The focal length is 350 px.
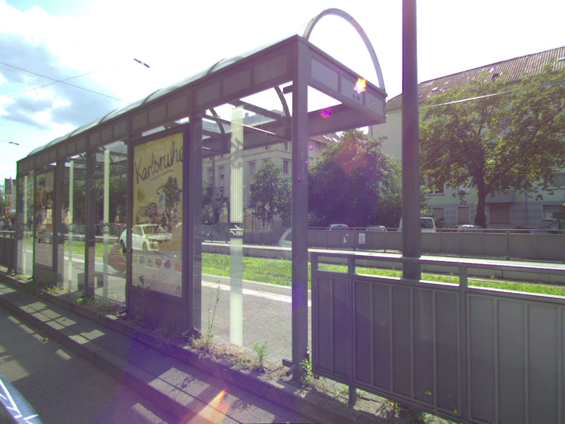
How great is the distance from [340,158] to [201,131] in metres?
25.8

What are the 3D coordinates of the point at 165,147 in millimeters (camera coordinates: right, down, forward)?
(-1288, -691, 3884)

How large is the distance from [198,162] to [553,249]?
11.7 m

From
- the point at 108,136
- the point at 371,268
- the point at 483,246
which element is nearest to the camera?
the point at 108,136

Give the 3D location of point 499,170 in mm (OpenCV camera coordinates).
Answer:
(13688, -2528, 22223)

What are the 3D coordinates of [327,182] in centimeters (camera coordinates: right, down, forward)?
(362, -228, 2804)

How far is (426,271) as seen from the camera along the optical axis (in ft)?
34.5

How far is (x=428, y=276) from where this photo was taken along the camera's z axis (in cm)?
943

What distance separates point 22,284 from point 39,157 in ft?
8.07

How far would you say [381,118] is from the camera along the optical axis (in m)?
3.94

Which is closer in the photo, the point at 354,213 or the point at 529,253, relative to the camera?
the point at 529,253

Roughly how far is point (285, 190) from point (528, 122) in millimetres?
23022

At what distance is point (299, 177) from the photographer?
2618 millimetres

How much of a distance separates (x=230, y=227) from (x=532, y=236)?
11552mm

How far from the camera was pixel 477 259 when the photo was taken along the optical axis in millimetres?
10590

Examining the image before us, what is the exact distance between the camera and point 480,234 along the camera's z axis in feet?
39.7

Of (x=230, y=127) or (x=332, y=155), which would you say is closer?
(x=230, y=127)

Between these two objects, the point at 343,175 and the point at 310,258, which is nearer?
the point at 310,258

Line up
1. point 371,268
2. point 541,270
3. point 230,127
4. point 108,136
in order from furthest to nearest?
point 371,268 > point 541,270 > point 108,136 > point 230,127

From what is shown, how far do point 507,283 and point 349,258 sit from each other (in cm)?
519

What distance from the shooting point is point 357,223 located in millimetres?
29711

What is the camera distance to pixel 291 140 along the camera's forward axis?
2.50 metres

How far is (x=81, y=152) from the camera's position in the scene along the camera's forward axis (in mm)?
5440
